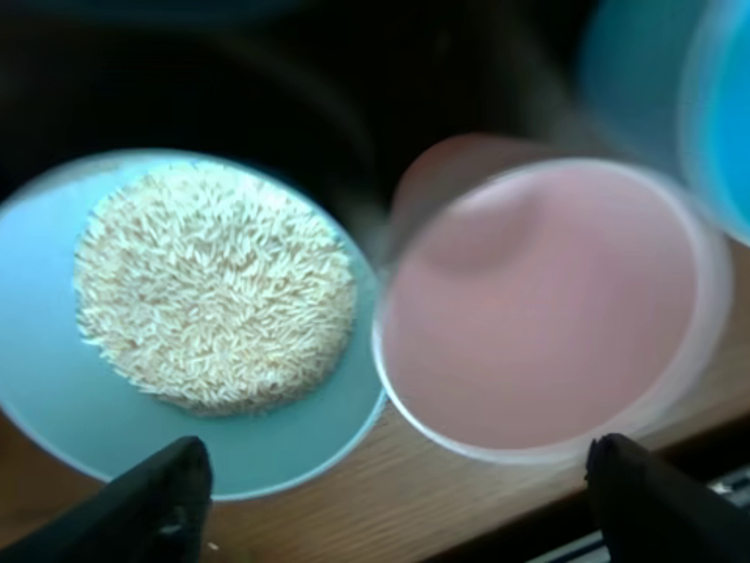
The left/right displacement of the pink-lined cup relative to the tool tip is 4.4 cm right.
Along the camera's viewing axis, the pink-lined cup is 15.2 cm out.
The left/right displacement of the white bowl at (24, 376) relative to the tool tip is 12.3 cm left.
